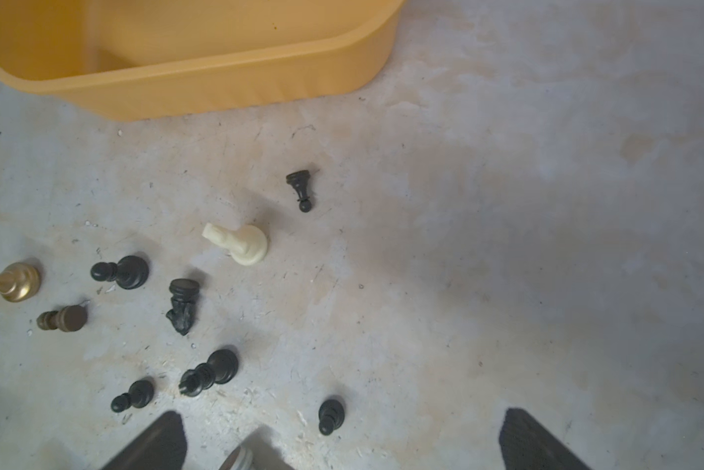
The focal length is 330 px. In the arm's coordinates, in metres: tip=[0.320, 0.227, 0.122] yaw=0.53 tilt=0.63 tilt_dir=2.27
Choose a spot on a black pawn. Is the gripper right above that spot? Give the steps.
Black pawn: pixel (331, 415)
Spot straight below the gripper: (368, 340)
Offset right in the picture ≈ -0.021 m
Offset up in the picture ≈ -0.038 m
Picture right, in the arm's axes = (cos(yaw), sin(yaw)) = (cos(0.53), sin(0.53)) = (0.863, 0.506)
Picture up, in the arm's axes = (-sin(yaw), cos(yaw)) = (-0.506, 0.863)
Move = offset right * picture right + offset up * picture up = -0.021 * (0.863, 0.506) + (-0.038) * (-0.506, 0.863) = (0.001, -0.043) m
Target = tip + move = (0.320, 0.227) + (0.001, -0.043) = (0.321, 0.184) m
Distance to move = sqrt(0.001^2 + (-0.043)^2) = 0.043 m
Lined up (within 0.02 m)? 0.043 >= 0.02, so no
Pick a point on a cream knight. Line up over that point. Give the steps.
Cream knight: pixel (242, 244)
Spot straight below the gripper: (368, 340)
Offset right in the picture ≈ -0.068 m
Offset up in the picture ≈ 0.052 m
Picture right, in the arm's axes = (cos(yaw), sin(yaw)) = (cos(0.53), sin(0.53)) = (0.863, 0.506)
Picture up, in the arm's axes = (-sin(yaw), cos(yaw)) = (-0.506, 0.863)
Move = offset right * picture right + offset up * picture up = -0.068 * (0.863, 0.506) + 0.052 * (-0.506, 0.863) = (-0.085, 0.010) m
Target = tip + move = (0.320, 0.227) + (-0.085, 0.010) = (0.235, 0.237) m
Distance to move = sqrt((-0.085)^2 + 0.010^2) = 0.086 m
Lined up before the move (within 0.02 m)? 0.086 >= 0.02, so no
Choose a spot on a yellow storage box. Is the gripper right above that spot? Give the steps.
Yellow storage box: pixel (210, 85)
Spot straight below the gripper: (368, 340)
Offset right in the picture ≈ -0.085 m
Offset up in the picture ≈ 0.133 m
Picture right, in the arm's axes = (cos(yaw), sin(yaw)) = (cos(0.53), sin(0.53)) = (0.863, 0.506)
Picture up, in the arm's axes = (-sin(yaw), cos(yaw)) = (-0.506, 0.863)
Move = offset right * picture right + offset up * picture up = -0.085 * (0.863, 0.506) + 0.133 * (-0.506, 0.863) = (-0.141, 0.072) m
Target = tip + move = (0.320, 0.227) + (-0.141, 0.072) = (0.179, 0.299) m
Distance to move = sqrt((-0.141)^2 + 0.072^2) = 0.158 m
Lined up (within 0.02 m)? 0.158 >= 0.02, so no
